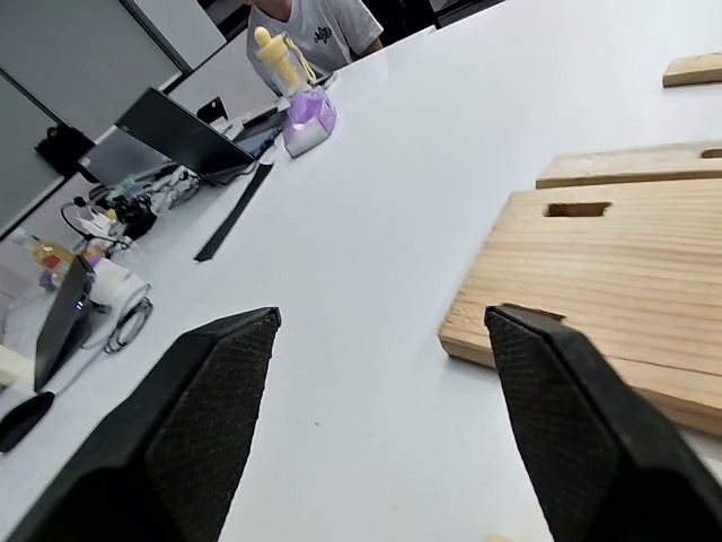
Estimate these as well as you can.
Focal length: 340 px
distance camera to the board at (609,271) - 184 millimeters
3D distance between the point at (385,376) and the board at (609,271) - 152 millimeters
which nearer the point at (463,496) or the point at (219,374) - the point at (219,374)
